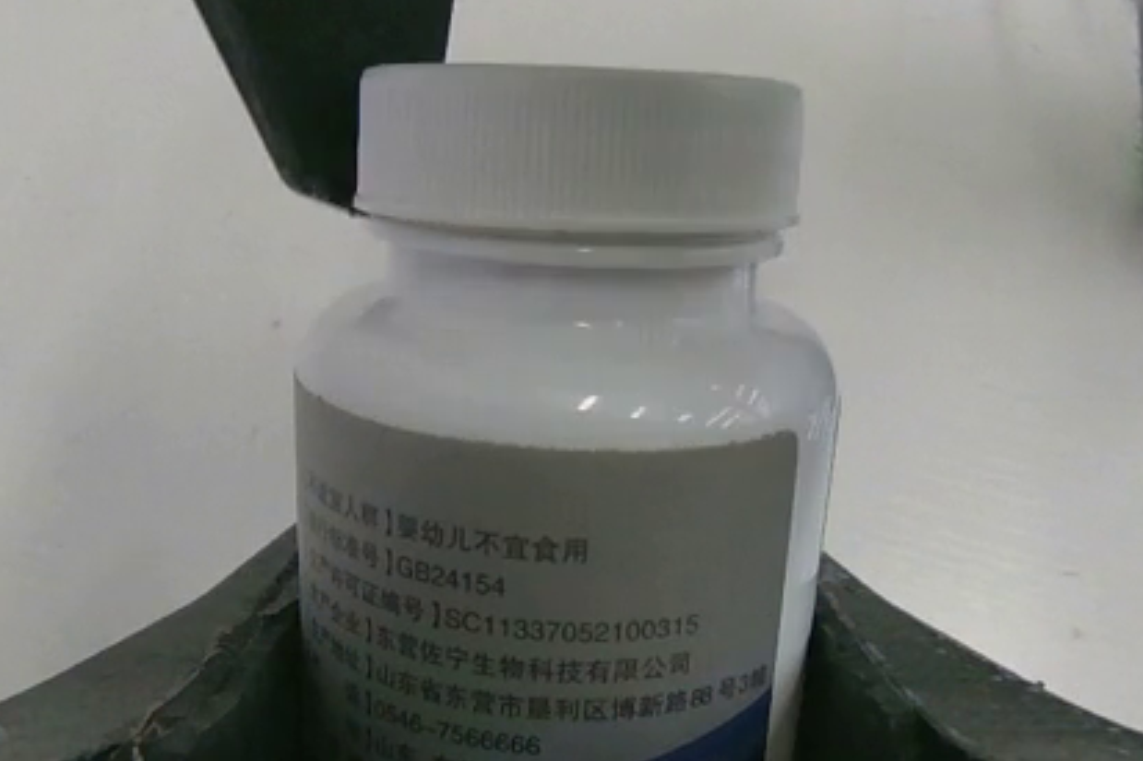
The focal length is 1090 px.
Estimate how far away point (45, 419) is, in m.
0.309
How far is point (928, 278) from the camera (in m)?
0.359
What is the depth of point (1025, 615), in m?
0.304
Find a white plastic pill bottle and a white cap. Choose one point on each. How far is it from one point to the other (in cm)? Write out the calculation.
White plastic pill bottle: pixel (565, 430), depth ≈ 8.0 cm
White cap: pixel (516, 148), depth ≈ 8.1 cm
Gap in the image plane ≈ 2.1 cm
Depth gap = 8.1 - 8.0 = 0.1 cm
Distance = √(gap in the image plane² + depth gap²) = √(2.1² + 0.1²) = 2.1 cm
